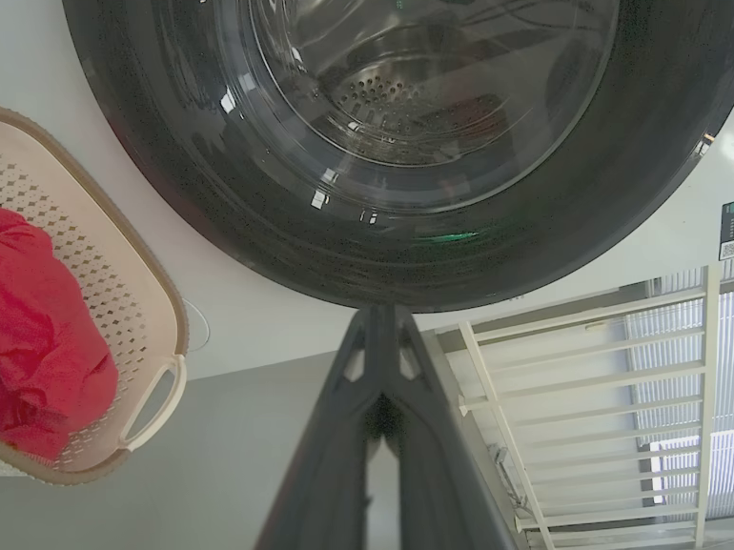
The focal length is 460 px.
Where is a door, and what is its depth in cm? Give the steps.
Pixel: (152, 149)
Edge pixels: (102, 111), (728, 111)
Size in pixels = 728 - 102 = 626 px
True size ≈ 47.6 cm
Distance = focal length × true size / size in pixels = 460 × 47.6 / 626 = 35.0 cm
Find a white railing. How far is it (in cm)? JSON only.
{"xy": [710, 405], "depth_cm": 191.8}
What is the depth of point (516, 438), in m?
2.263
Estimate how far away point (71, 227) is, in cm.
46.2
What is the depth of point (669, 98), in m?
0.331
